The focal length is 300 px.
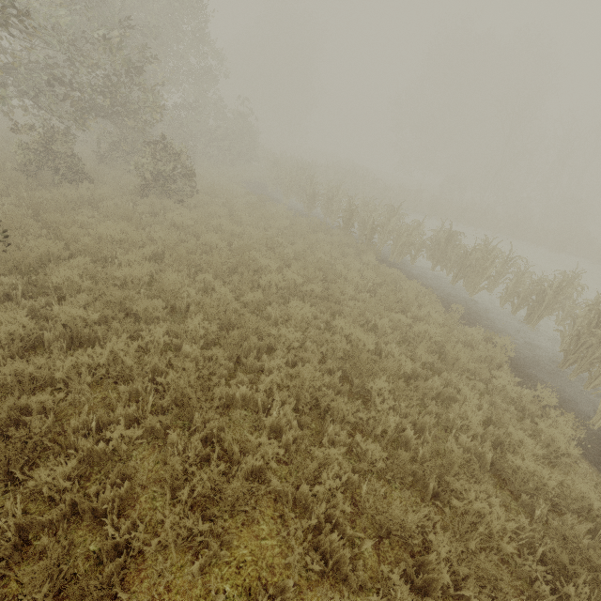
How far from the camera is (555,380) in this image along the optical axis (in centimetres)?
727

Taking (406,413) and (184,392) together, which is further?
(406,413)

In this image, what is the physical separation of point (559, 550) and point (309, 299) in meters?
5.73

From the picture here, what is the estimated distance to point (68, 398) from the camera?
3.98 m

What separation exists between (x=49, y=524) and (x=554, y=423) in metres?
7.13

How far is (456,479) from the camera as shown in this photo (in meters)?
4.01

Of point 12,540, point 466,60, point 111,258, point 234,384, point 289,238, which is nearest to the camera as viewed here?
point 12,540

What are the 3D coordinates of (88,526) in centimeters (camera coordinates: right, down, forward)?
(-213, 227, 303)

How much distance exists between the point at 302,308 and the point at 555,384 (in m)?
6.28

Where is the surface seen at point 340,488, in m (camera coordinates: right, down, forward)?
(0.48, 2.26, 3.61)

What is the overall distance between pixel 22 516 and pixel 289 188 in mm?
16453

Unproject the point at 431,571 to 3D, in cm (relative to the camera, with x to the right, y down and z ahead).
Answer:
(134, 277, 307)

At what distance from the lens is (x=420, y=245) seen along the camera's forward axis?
1221cm

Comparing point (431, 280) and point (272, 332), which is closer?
point (272, 332)

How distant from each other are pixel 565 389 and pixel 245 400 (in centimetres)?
750

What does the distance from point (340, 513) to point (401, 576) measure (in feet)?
2.50

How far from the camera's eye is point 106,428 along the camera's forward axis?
3.80m

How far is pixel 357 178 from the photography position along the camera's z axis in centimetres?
2389

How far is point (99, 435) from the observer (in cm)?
382

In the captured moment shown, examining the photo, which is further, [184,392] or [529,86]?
[529,86]

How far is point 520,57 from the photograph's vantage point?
113ft

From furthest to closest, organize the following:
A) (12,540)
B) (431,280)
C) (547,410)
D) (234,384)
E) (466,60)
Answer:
(466,60)
(431,280)
(547,410)
(234,384)
(12,540)
